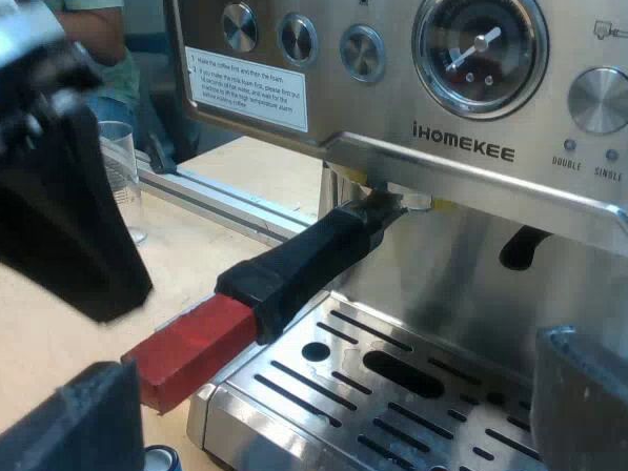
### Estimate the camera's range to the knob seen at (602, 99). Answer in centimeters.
About 19.2 cm.

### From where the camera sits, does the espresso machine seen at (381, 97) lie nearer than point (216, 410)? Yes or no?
Yes.

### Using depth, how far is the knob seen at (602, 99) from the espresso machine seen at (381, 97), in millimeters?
About 78 mm.

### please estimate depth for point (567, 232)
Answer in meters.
About 0.216 m.

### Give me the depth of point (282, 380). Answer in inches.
About 15.6 in.

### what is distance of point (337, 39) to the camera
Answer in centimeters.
About 24.1 cm.

